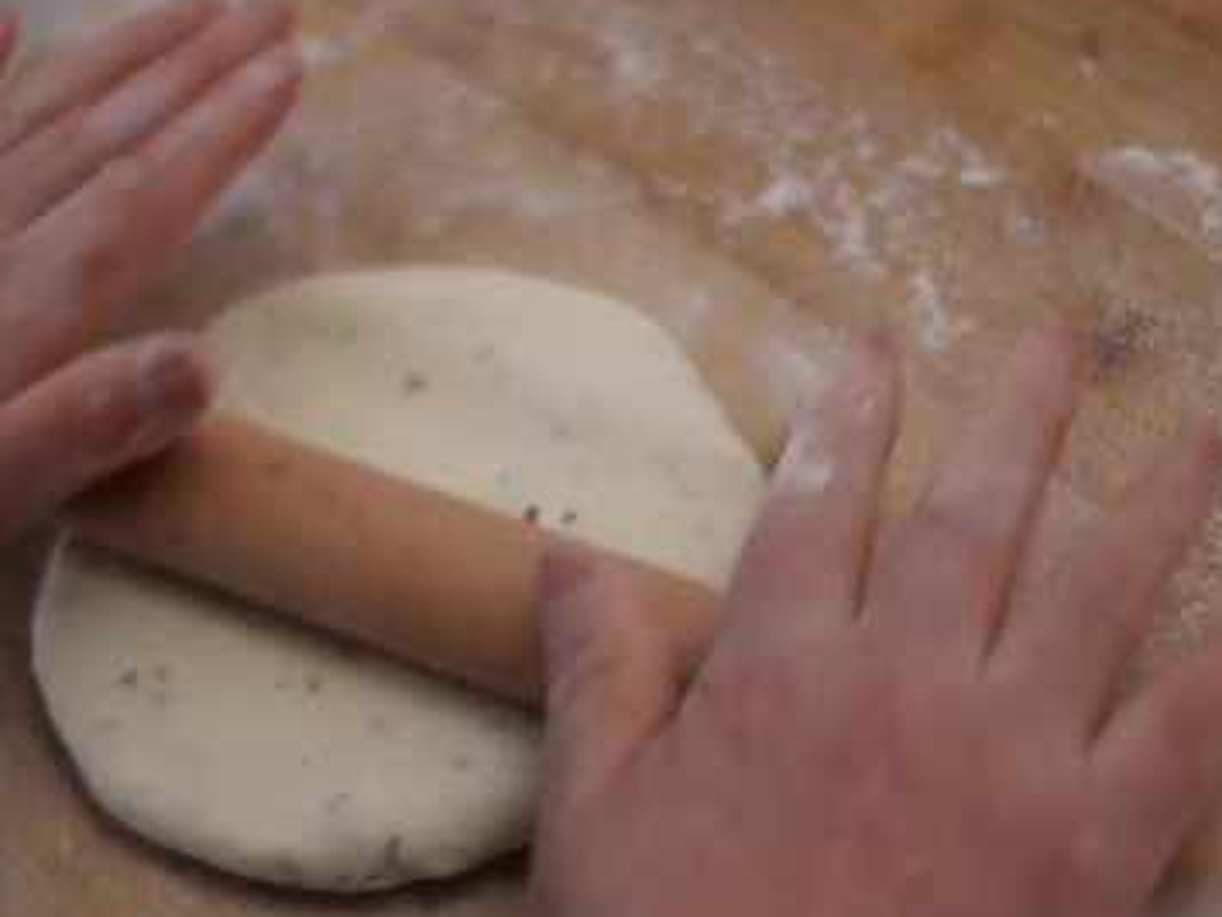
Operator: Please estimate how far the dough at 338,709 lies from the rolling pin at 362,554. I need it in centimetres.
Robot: 3.9 centimeters
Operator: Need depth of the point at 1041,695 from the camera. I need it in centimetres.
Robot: 59.3 centimeters
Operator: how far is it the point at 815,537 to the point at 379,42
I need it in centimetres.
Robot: 23.0 centimeters
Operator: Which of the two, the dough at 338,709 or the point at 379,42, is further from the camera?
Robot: the point at 379,42
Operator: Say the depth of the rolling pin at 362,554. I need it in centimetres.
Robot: 64.5 centimeters
